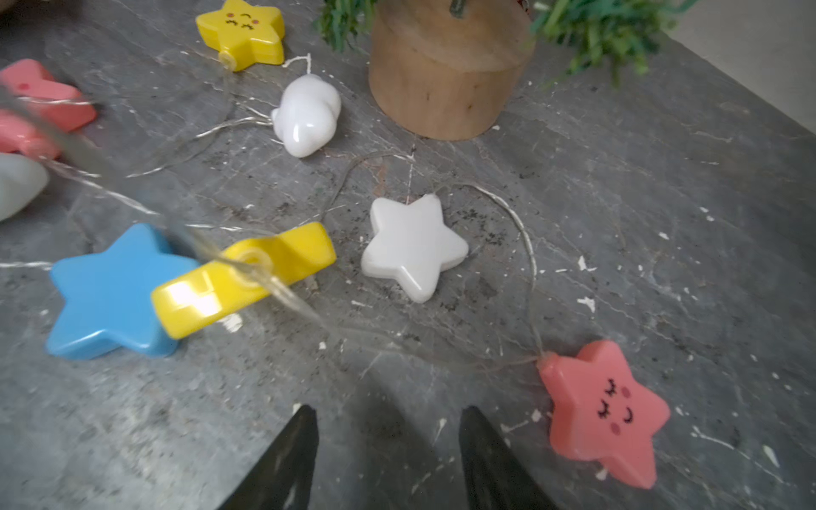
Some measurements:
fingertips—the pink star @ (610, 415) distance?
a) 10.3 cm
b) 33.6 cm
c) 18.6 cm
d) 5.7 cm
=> a
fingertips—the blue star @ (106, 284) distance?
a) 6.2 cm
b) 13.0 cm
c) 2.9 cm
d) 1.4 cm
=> b
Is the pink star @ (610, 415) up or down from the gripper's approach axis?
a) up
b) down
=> b
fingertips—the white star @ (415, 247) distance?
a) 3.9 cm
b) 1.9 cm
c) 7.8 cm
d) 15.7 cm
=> c
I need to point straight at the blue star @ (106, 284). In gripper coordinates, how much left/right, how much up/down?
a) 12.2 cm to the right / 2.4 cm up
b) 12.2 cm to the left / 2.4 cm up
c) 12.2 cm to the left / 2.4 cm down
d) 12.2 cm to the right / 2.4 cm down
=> b
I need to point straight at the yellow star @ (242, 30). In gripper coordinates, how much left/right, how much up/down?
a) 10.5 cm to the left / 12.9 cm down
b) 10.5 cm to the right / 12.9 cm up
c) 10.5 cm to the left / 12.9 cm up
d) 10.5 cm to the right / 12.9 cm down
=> c
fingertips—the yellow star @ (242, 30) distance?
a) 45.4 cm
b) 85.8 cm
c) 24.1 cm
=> c
